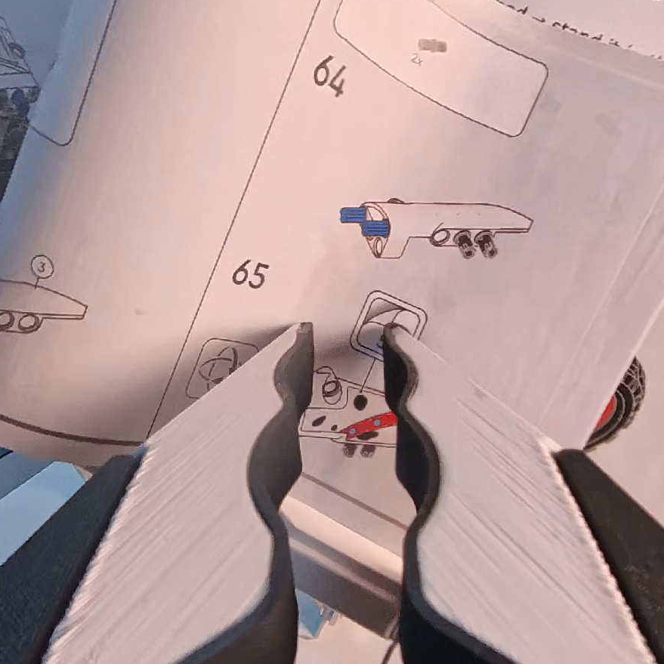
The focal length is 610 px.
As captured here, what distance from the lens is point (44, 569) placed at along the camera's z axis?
7.5cm

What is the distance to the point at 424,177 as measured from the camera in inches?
5.62

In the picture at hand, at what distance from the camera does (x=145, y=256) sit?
13.3 cm

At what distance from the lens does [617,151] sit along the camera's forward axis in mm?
135

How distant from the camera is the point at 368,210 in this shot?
0.14m

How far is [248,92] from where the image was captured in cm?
13.3

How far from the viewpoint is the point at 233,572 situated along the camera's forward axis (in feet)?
0.24

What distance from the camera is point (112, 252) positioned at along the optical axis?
132 millimetres
